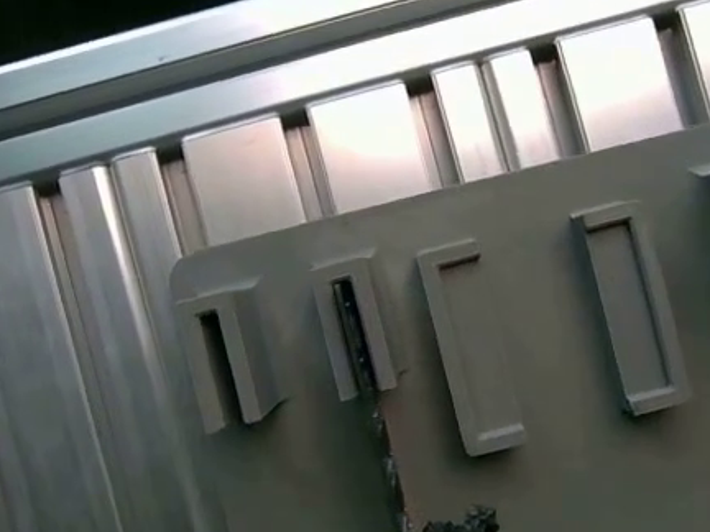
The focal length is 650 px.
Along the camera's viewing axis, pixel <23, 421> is 20.4 centimetres out.
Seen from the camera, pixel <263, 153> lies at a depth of 19.9 centimetres.
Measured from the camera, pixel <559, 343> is 18.7 centimetres away.
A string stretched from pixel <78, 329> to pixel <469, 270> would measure 11.9 centimetres.
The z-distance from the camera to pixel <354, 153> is 19.7 centimetres.
